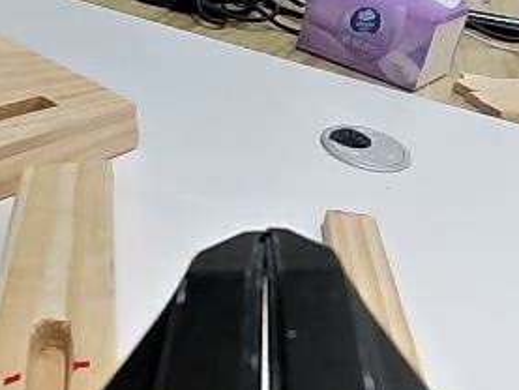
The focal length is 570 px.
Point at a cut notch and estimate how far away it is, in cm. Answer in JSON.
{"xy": [51, 345], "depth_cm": 17.1}
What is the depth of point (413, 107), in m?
0.431
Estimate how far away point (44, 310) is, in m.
0.174
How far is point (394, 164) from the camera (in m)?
0.343
